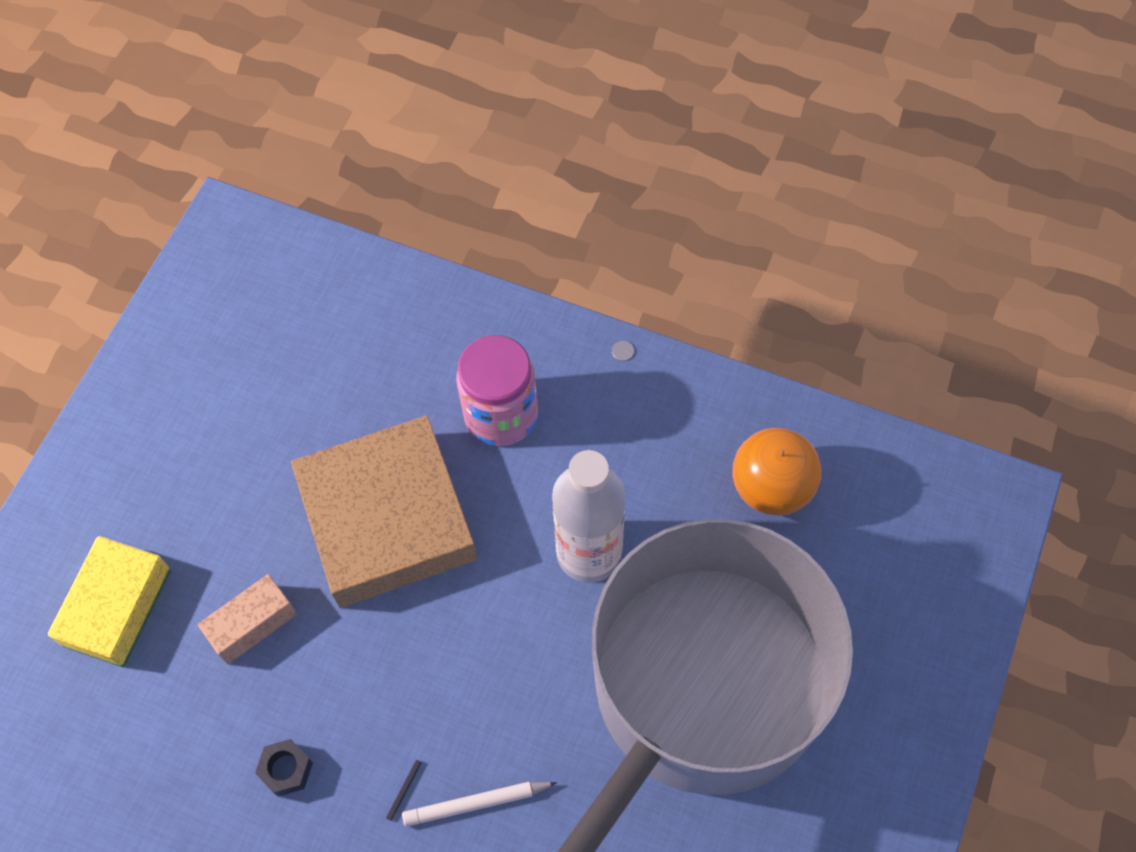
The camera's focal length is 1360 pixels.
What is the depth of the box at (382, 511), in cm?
120.9
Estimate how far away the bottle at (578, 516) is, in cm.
106.9
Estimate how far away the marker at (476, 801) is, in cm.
109.7
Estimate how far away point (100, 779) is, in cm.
112.2
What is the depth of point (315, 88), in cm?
225.9
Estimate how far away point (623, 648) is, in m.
1.16
